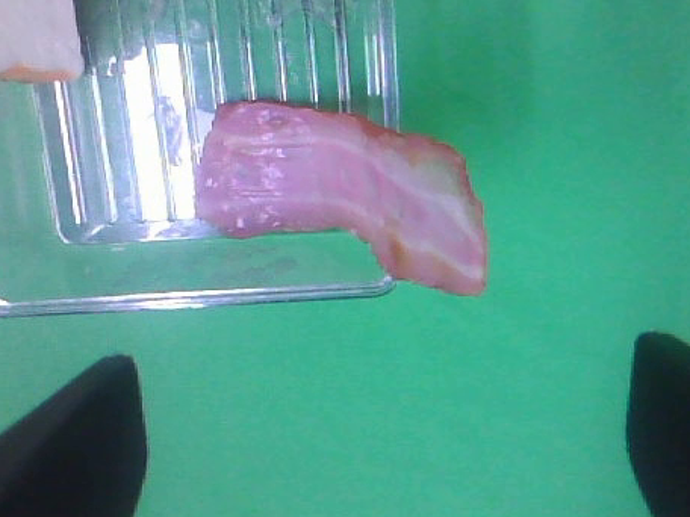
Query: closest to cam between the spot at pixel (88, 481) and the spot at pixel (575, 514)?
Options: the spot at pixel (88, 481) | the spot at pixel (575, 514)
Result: the spot at pixel (88, 481)
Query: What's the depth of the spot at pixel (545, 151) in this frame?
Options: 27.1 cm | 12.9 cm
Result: 27.1 cm
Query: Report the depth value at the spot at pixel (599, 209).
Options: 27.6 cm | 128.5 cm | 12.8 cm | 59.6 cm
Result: 27.6 cm
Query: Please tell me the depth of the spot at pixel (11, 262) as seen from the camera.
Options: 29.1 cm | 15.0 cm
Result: 29.1 cm
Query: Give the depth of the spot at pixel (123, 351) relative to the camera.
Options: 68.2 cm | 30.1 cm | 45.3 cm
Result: 30.1 cm
